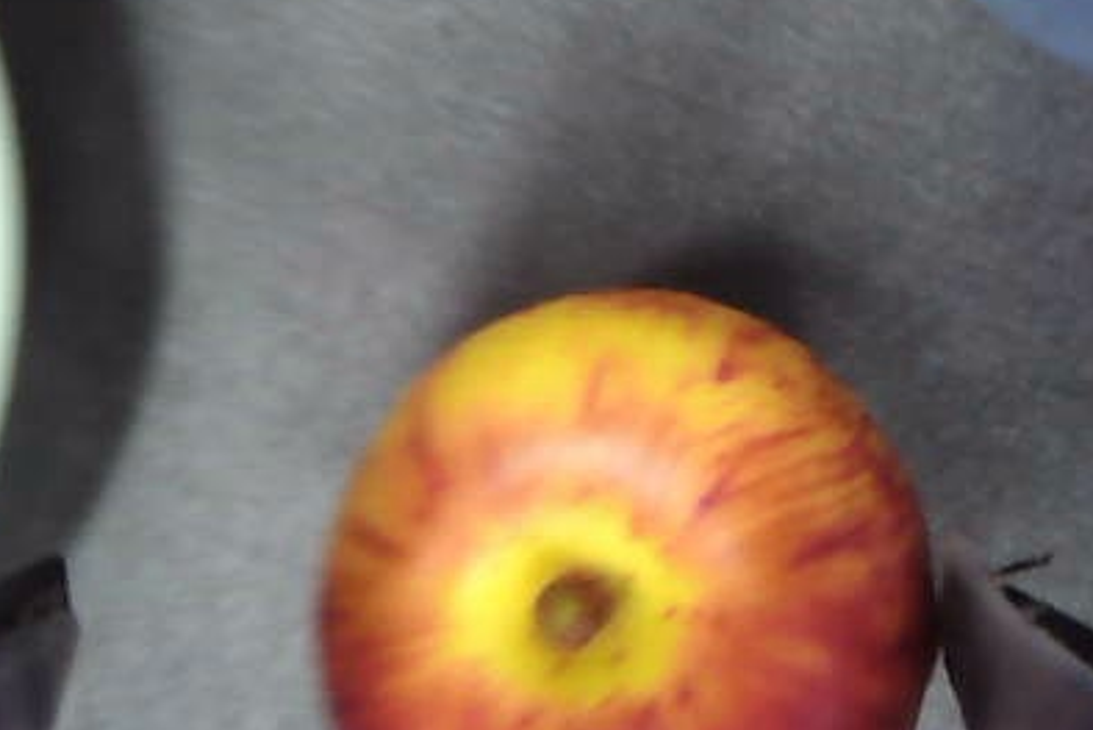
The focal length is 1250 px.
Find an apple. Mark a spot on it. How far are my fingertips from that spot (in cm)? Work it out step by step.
Where the fingertips would meet: pixel (520, 595), depth ≈ 13.4 cm
Apple: pixel (625, 606), depth ≈ 12.7 cm
Forward = object depth − fingertip depth = 12.7 − 13.4 = -0.7 cm
Right of the fingertips ≈ 1.1 cm
Down from the fingertips ≈ 0.0 cm
Total distance = √(forward² + right² + down²) = √((-0.7)² + 1.1² + 0.0²) = 1.3 cm
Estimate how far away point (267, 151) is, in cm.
19.6
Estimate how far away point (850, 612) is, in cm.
12.2
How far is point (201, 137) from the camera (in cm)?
19.7
